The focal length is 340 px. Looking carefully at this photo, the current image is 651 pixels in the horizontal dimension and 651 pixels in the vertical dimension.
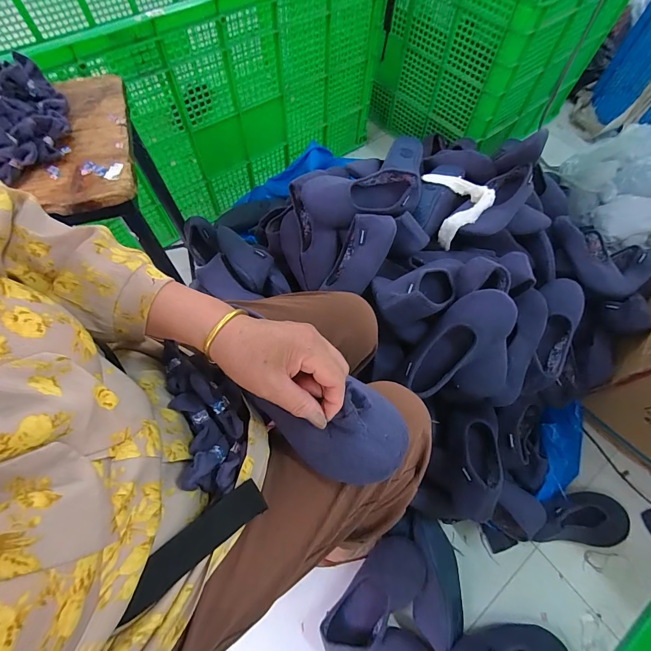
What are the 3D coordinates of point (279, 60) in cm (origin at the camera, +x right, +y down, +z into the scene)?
(-12.1, -69.8, 89.5)

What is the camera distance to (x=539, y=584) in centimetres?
71.3

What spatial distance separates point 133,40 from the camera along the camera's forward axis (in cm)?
66.6

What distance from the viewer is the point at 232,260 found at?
0.739 metres

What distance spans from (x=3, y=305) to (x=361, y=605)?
76.5cm

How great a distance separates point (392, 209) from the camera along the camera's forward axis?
0.682 meters

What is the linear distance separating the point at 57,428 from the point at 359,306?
363 mm

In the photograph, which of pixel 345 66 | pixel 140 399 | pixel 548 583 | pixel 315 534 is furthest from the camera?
pixel 345 66

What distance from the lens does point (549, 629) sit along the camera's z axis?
2.212ft

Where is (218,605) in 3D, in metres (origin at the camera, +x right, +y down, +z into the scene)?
(-0.095, 0.248, 0.300)

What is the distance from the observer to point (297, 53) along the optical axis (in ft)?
2.976

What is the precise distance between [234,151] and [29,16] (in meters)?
0.719

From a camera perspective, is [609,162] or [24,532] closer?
[24,532]

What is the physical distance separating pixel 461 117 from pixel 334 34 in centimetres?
47.7

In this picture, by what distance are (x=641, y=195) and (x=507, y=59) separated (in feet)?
1.802

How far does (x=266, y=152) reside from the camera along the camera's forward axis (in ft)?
3.437

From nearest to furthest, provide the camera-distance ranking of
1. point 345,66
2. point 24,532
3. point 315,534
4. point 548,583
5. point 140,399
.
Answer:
point 24,532 → point 140,399 → point 315,534 → point 548,583 → point 345,66

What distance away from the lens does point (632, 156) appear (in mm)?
1046

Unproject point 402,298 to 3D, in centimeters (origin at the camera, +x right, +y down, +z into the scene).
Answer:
(12.7, -4.4, 55.9)

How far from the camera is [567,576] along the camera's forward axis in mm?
723

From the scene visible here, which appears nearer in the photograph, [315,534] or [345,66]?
[315,534]

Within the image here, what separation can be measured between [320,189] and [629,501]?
987mm

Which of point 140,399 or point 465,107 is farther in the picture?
point 465,107
